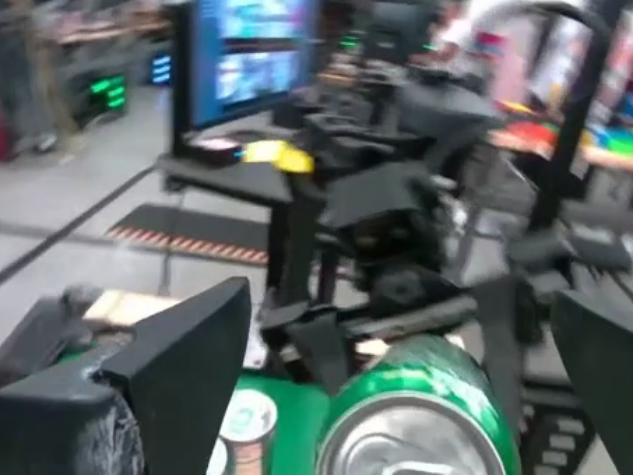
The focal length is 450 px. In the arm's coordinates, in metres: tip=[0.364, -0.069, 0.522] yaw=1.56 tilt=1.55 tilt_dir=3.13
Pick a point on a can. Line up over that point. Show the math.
Can: pixel (417, 421)
Where the gripper would land: (380, 409)
Offset right in the picture ≈ 0.010 m
Offset up in the picture ≈ -0.001 m
Picture right, in the arm's axes = (cos(yaw), sin(yaw)) = (cos(1.56), sin(1.56)) = (0.011, 1.000)
Picture up, in the arm's axes = (-sin(yaw), cos(yaw)) = (-1.000, 0.011)
Move = offset right × picture right + offset up × picture up = 0.010 × (0.011, 1.000) + (-0.001) × (-1.000, 0.011) = (0.001, 0.010) m
New position = tip + move = (0.364, -0.069) + (0.001, 0.010) = (0.365, -0.059) m
Length of the move = √(0.001² + 0.010²) = 0.010 m
Already lined up (within 0.02 m)? 0.010 < 0.02, so yes
